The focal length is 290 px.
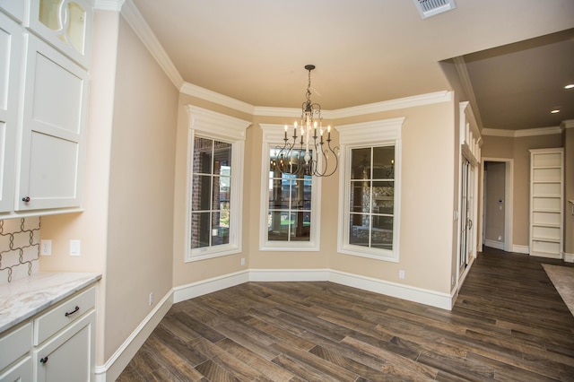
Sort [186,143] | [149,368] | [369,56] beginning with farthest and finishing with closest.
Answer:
[186,143] > [369,56] > [149,368]

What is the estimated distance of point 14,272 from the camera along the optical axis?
185 centimetres

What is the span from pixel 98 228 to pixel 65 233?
224mm

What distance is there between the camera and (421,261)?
3.85 m

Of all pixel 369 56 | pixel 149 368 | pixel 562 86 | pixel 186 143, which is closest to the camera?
pixel 149 368

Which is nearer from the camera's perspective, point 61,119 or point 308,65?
point 61,119

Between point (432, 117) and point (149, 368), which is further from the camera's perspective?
point (432, 117)

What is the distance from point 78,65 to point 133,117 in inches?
20.8

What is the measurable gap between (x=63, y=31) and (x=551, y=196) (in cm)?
922

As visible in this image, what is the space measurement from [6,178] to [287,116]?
3627mm

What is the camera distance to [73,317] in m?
1.74

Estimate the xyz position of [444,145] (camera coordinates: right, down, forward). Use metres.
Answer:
(2.04, -0.59, 3.71)

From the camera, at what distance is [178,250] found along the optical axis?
3.58 m

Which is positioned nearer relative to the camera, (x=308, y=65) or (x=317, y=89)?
(x=308, y=65)

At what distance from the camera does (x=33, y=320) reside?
1462mm

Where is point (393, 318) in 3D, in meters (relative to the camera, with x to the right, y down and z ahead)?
(1.24, 1.49, 3.33)

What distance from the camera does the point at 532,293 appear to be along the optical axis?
4312mm

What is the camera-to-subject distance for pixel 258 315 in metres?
3.33

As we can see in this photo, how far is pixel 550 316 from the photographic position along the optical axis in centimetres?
350

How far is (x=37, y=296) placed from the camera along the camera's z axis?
5.18ft

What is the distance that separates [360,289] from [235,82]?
341 centimetres

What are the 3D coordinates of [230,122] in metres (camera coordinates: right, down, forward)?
(-0.81, -0.99, 4.13)

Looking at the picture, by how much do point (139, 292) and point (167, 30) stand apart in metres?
2.33
